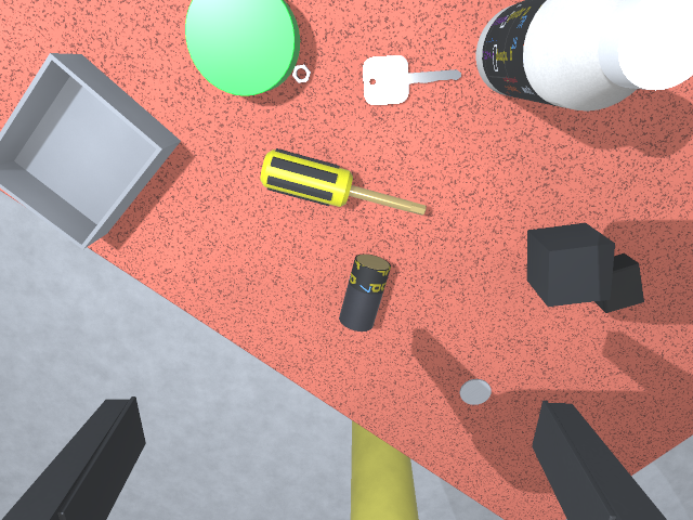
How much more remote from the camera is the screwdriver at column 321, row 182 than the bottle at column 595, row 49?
12 cm
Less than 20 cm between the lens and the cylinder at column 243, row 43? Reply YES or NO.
NO
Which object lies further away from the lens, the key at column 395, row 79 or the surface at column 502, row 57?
The key at column 395, row 79
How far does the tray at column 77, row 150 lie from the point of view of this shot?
30 cm
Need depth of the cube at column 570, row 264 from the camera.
28 cm
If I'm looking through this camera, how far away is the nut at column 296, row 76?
28 cm
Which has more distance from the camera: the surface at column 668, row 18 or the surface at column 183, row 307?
The surface at column 183, row 307
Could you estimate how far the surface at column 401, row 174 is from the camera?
30 cm
